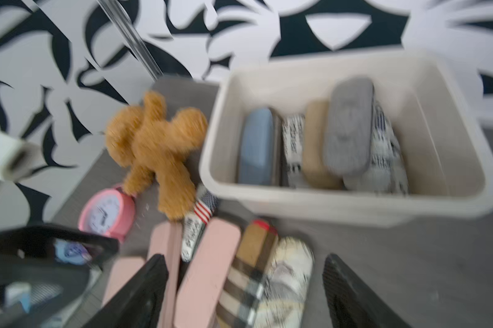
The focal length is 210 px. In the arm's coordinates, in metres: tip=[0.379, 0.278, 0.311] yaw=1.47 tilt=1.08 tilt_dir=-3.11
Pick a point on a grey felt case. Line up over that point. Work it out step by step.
Grey felt case: pixel (348, 128)
Going straight down, the gripper lands at: (294, 287)
Gap right in the image ≈ 0.102 m
Gap up in the image ≈ 0.171 m
Image right, in the arm's axes = (cos(yaw), sin(yaw)) = (cos(1.47), sin(1.47)) = (0.101, 0.995)
Image up, in the arm's axes = (-sin(yaw), cos(yaw)) = (-0.995, 0.101)
Move = gap right · image right + gap up · image up = 0.102 · (0.101, 0.995) + 0.171 · (-0.995, 0.101) = (-0.160, 0.119) m
Target = tip + move = (0.379, 0.278) + (-0.160, 0.119) = (0.219, 0.397) m
Length of the move = √((-0.160)² + 0.119²) = 0.199 m
Already lined up (within 0.02 m)? 0.199 ≥ 0.02, so no
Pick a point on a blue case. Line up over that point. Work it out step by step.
Blue case: pixel (255, 147)
Going straight down, the gripper lands at: (294, 287)
Gap right in the image ≈ -0.040 m
Gap up in the image ≈ 0.186 m
Image right, in the arm's axes = (cos(yaw), sin(yaw)) = (cos(1.47), sin(1.47)) = (0.101, 0.995)
Image up, in the arm's axes = (-sin(yaw), cos(yaw)) = (-0.995, 0.101)
Move = gap right · image right + gap up · image up = -0.040 · (0.101, 0.995) + 0.186 · (-0.995, 0.101) = (-0.189, -0.021) m
Target = tip + move = (0.379, 0.278) + (-0.189, -0.021) = (0.190, 0.257) m
Length of the move = √((-0.189)² + (-0.021)²) = 0.190 m
Already lined up (within 0.02 m)? 0.190 ≥ 0.02, so no
